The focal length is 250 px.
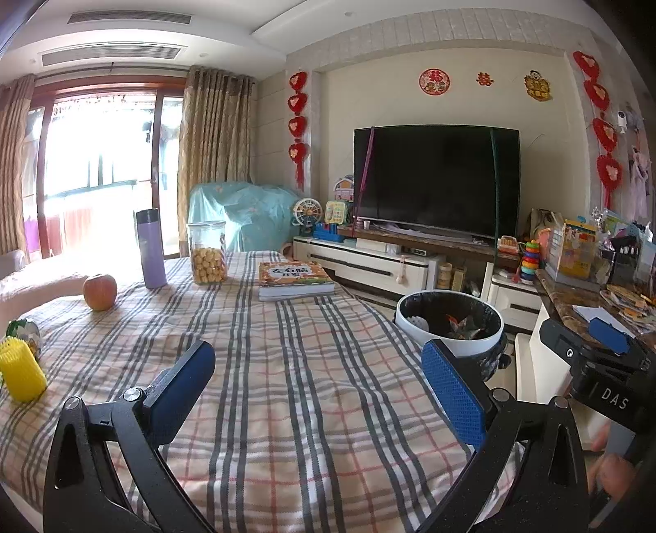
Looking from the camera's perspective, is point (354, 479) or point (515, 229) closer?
point (354, 479)

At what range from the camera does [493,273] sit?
47.52 inches

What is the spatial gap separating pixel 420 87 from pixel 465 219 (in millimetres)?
1097

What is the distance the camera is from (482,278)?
1415 millimetres

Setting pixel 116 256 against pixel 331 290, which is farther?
pixel 116 256

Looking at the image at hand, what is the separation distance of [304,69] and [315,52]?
0.23 m

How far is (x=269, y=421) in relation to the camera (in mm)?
221

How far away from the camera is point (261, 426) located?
0.21 metres

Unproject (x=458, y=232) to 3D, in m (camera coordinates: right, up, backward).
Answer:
(0.895, 0.235, -1.401)

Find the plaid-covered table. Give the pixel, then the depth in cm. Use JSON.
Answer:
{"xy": [287, 389], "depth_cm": 26.8}

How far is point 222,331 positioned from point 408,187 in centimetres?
156.2

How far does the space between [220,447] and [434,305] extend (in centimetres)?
45.7

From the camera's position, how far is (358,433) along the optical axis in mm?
208

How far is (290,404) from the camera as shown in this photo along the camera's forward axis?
0.24 meters

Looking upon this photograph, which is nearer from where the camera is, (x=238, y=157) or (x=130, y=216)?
(x=238, y=157)

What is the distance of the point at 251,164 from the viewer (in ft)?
9.37

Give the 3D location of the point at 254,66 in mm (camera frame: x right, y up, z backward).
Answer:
(-701, 2340, -2152)

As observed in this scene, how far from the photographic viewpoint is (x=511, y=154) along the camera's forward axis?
1.03 meters
